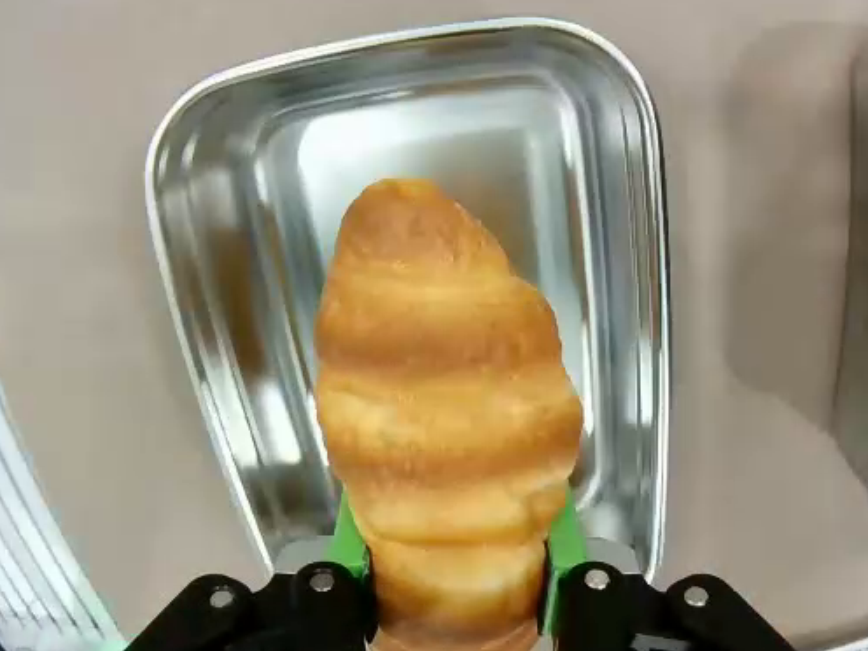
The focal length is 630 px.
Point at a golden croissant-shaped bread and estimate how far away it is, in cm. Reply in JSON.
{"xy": [447, 403], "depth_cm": 10.1}
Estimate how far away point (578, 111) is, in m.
0.178
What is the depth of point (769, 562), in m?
0.256
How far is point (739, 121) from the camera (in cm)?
18.9
